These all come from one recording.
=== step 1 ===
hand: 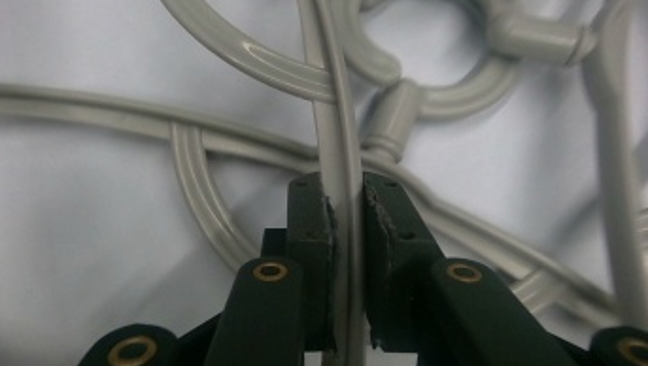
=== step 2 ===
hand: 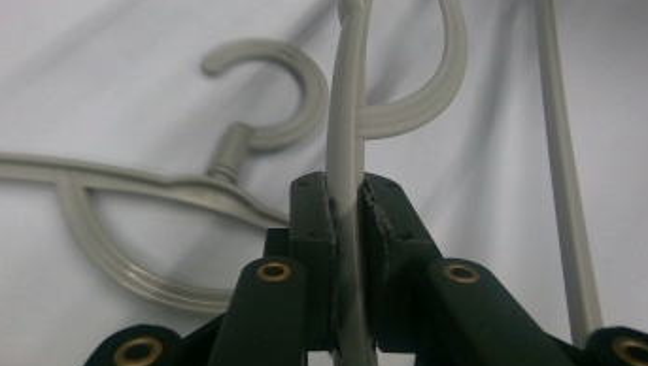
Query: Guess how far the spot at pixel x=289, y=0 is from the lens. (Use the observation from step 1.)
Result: 153 mm
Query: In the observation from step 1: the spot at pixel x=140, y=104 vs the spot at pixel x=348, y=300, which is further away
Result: the spot at pixel x=140, y=104
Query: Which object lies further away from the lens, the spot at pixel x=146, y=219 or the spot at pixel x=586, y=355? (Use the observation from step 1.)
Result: the spot at pixel x=146, y=219
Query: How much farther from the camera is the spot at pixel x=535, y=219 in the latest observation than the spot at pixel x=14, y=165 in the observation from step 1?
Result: 60 mm
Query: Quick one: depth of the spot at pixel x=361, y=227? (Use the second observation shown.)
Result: 91 mm
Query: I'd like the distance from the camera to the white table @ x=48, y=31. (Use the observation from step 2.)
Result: 199 mm
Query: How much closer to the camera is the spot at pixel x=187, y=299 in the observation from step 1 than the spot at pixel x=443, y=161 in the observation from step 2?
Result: 75 mm
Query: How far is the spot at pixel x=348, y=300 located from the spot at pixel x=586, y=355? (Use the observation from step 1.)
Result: 42 mm
